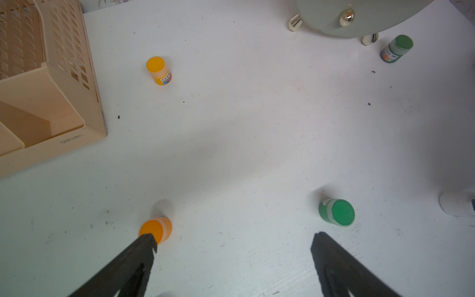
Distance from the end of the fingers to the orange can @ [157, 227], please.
~16.6cm
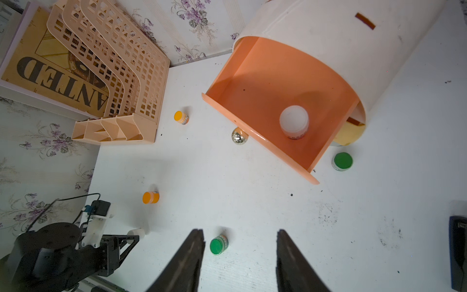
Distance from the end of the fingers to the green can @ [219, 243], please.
~32.1cm
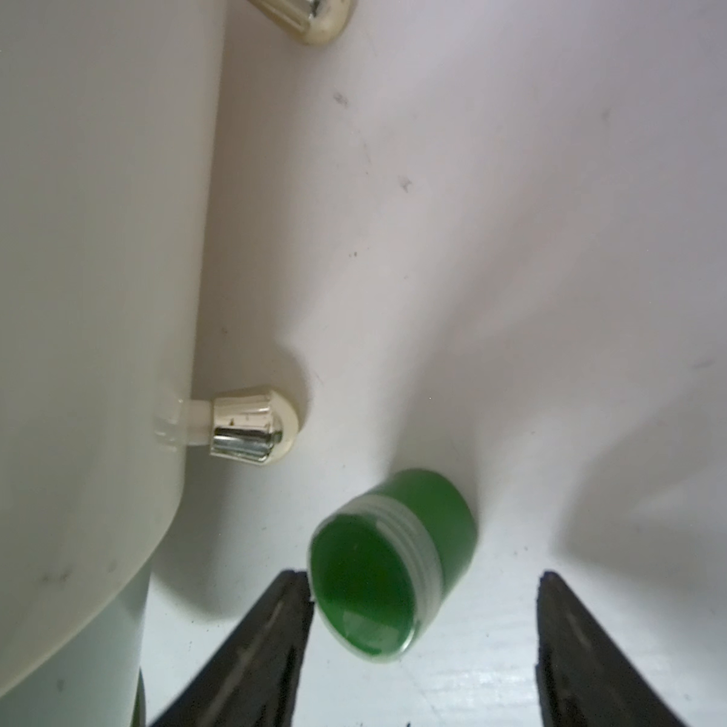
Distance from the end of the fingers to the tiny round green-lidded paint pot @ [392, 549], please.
~1.4cm
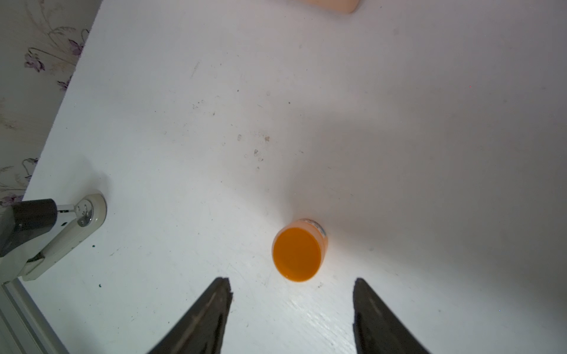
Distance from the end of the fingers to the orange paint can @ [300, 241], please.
~3.2cm
